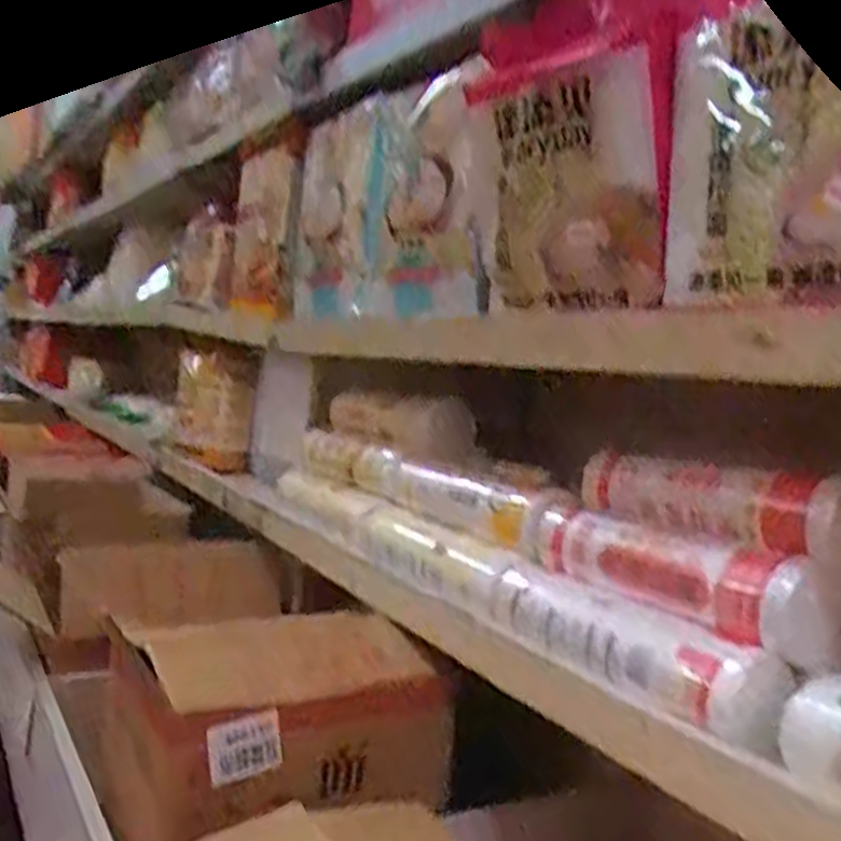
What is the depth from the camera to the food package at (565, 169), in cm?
62.1
